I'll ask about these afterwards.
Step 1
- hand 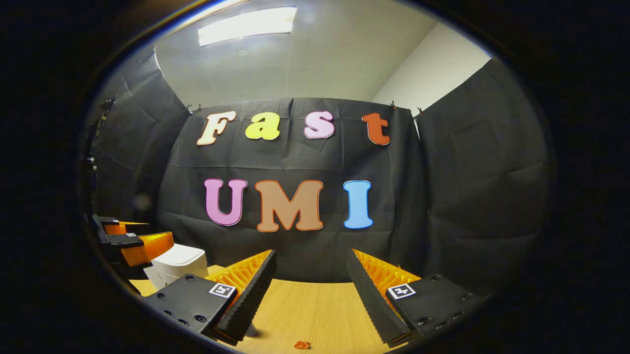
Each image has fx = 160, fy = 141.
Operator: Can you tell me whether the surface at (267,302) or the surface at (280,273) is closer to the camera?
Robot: the surface at (267,302)
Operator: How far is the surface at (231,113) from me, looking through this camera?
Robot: 910 millimetres
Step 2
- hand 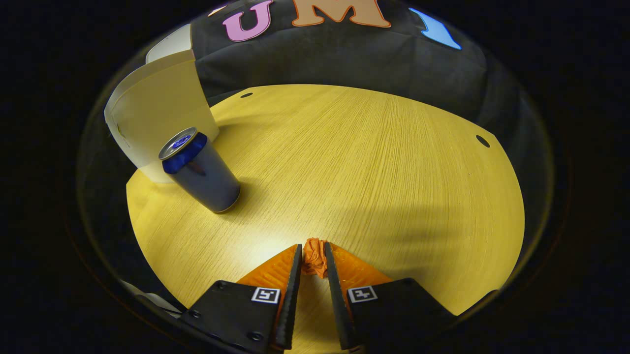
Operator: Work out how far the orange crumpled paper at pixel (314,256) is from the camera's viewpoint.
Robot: 121 millimetres
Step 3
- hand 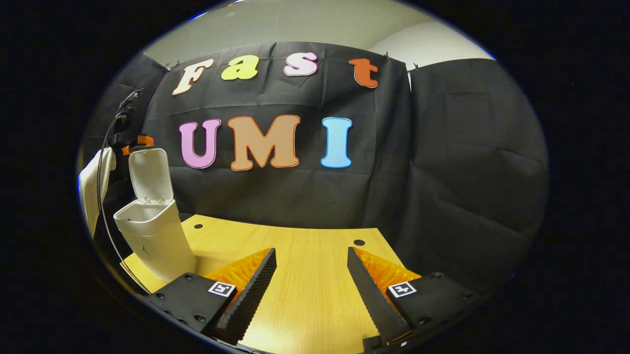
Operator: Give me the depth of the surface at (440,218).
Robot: 659 millimetres
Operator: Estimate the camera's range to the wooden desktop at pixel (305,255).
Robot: 553 millimetres
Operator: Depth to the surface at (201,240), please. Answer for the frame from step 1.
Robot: 743 millimetres
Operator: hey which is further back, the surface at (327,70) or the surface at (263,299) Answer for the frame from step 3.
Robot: the surface at (327,70)
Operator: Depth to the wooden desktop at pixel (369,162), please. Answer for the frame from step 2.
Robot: 194 millimetres
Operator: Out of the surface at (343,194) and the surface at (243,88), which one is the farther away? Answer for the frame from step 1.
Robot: the surface at (243,88)
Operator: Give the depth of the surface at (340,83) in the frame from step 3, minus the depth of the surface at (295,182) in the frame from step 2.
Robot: 528 millimetres
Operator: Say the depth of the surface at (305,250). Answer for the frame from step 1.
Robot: 782 millimetres
